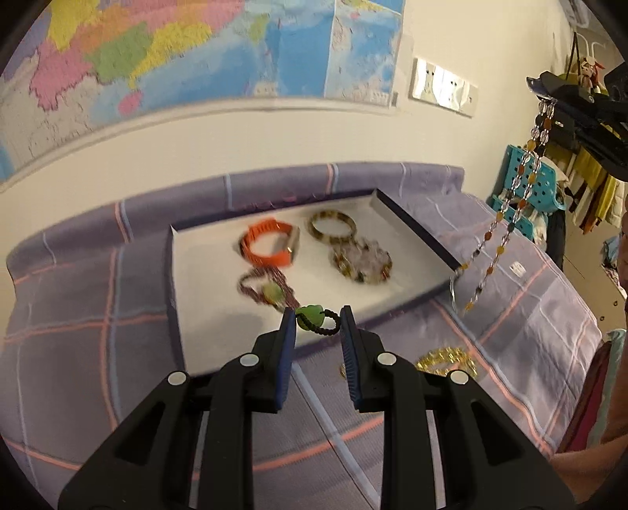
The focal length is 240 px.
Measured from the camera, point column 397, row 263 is 280 millimeters away.
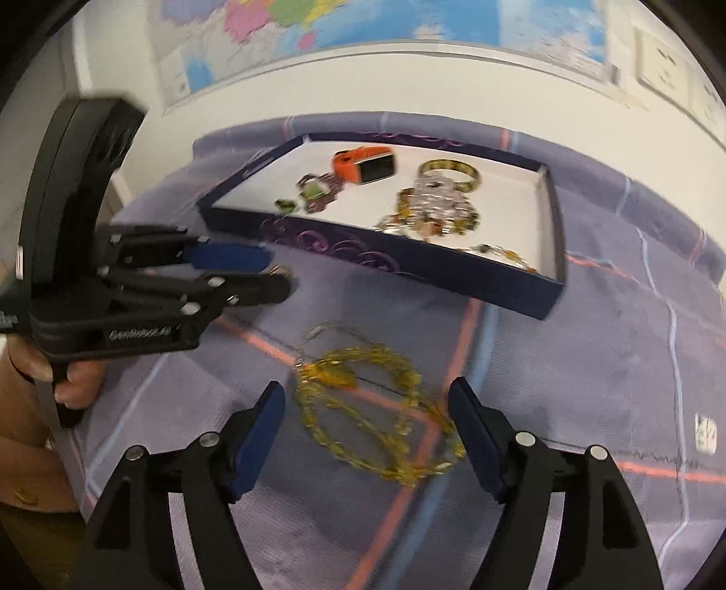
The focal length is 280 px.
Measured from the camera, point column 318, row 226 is 166 millimeters away.
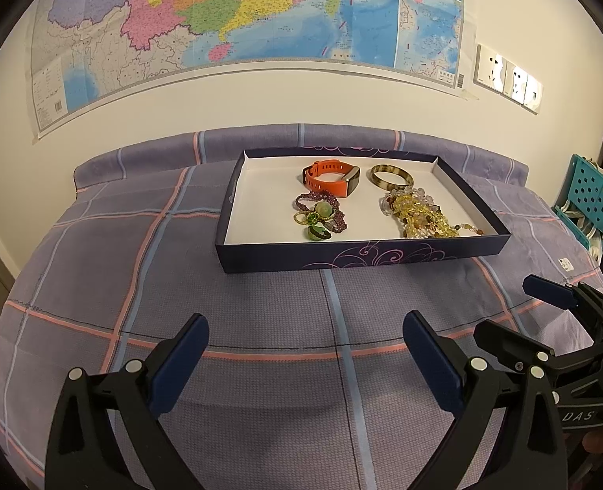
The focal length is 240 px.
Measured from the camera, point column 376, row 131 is 360 millimeters away.
